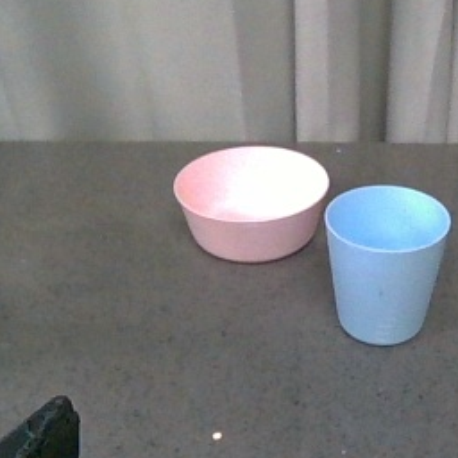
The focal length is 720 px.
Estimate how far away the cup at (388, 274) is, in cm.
48.5
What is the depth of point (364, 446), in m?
0.397
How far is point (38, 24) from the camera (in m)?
0.692
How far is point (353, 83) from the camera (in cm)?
70.5
